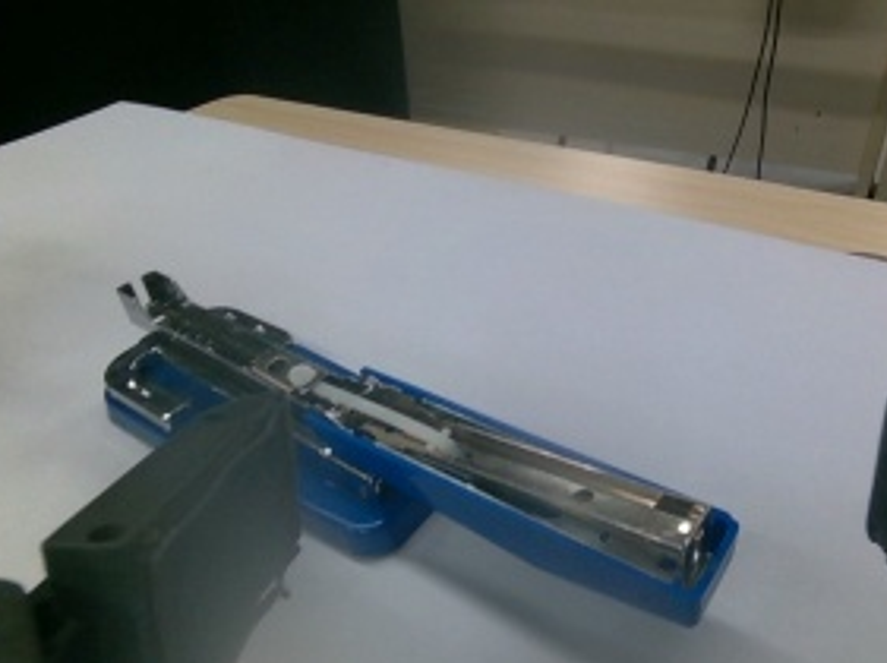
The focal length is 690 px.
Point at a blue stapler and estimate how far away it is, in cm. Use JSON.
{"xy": [405, 456], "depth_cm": 17.2}
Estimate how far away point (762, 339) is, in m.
0.248
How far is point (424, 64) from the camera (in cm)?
155.6
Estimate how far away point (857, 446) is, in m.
0.205
